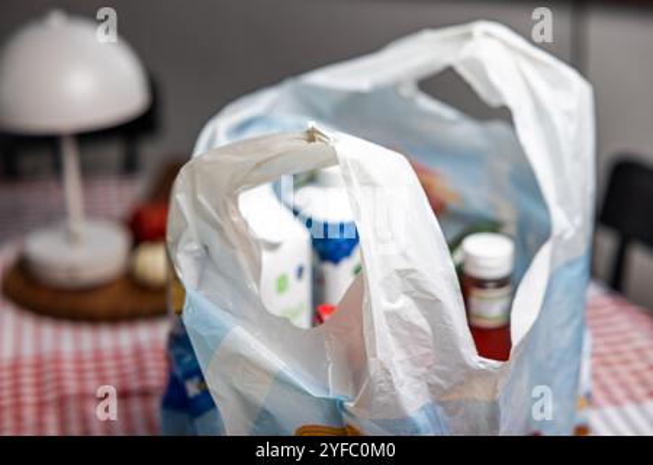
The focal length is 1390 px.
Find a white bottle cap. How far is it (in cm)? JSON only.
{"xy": [488, 256], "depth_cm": 115.3}
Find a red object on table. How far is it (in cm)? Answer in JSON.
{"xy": [150, 221], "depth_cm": 164.0}
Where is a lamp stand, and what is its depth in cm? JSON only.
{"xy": [77, 239], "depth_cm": 162.2}
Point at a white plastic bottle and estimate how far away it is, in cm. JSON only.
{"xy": [330, 234], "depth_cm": 119.3}
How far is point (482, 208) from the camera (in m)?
1.340
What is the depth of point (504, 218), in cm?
132.4
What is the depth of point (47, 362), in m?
1.464
